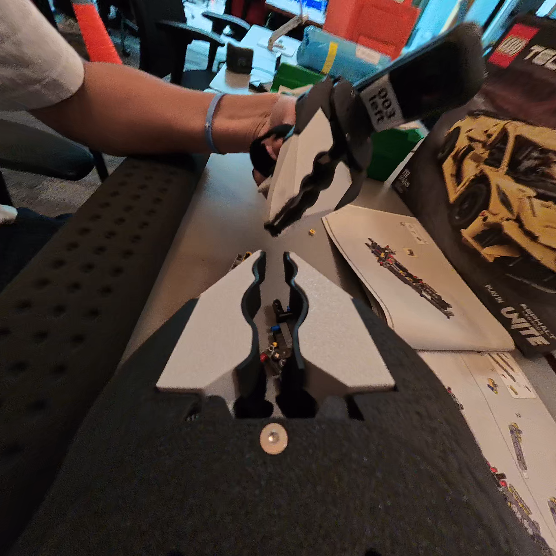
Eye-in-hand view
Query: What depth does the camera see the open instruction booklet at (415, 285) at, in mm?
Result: approx. 321 millimeters
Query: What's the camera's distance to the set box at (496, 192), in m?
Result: approx. 0.331 meters
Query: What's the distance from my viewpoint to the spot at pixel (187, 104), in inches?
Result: approx. 10.7 inches
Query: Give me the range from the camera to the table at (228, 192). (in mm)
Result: approx. 354 millimeters
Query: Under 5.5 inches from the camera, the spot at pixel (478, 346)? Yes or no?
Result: no
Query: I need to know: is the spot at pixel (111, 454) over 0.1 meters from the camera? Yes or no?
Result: no
